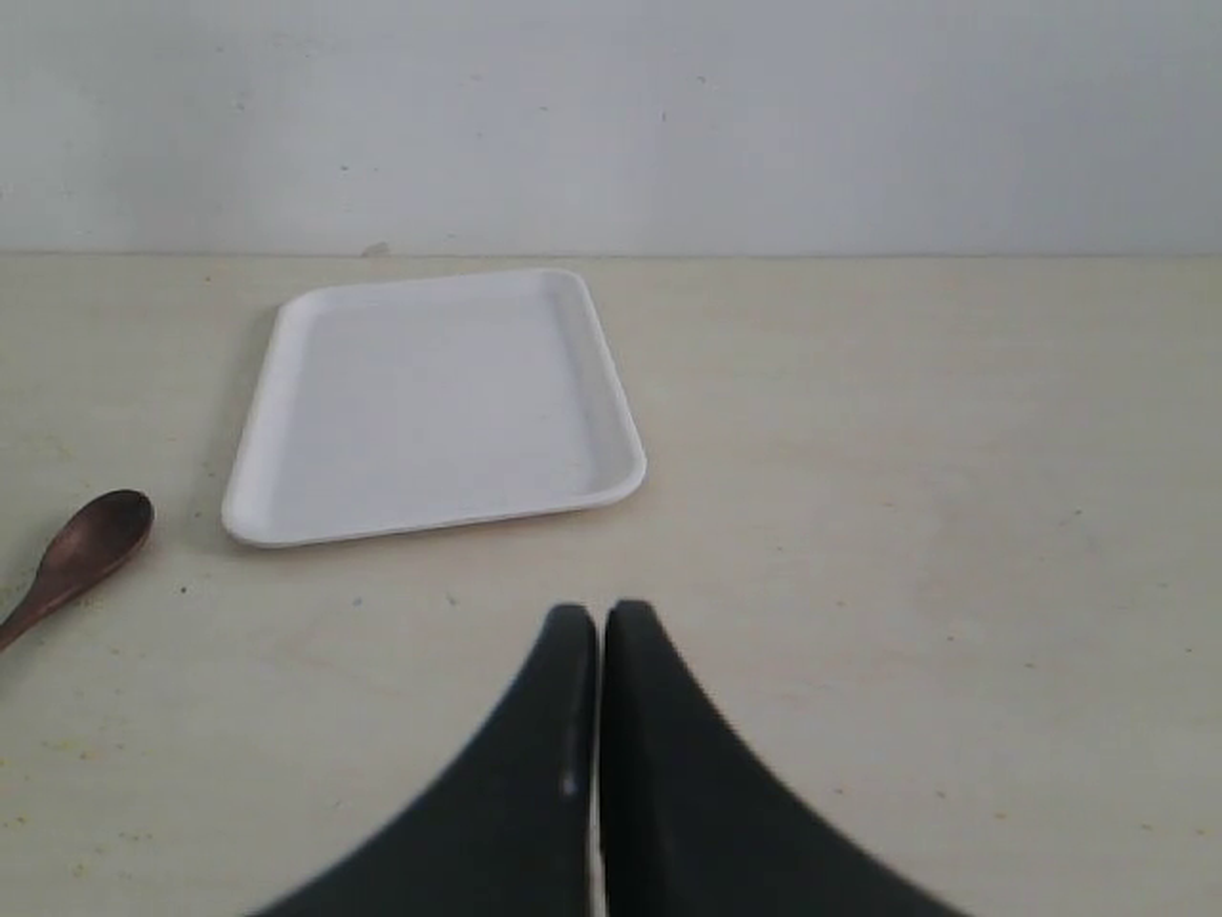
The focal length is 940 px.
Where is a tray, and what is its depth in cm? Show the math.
Pixel: (440, 402)
Endpoints: (247, 425), (618, 378)
Size in pixels = √((618 - 247)² + (425 - 378)²) = 374 px
Physical size ≈ 19.6 cm
Distance = focal length · physical size / size in pixels = 940 · 19.6 / 374 = 49.3 cm
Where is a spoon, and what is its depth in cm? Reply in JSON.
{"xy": [107, 530], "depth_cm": 41.8}
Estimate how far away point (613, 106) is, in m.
0.619
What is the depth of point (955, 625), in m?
0.373
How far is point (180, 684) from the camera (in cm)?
36.0
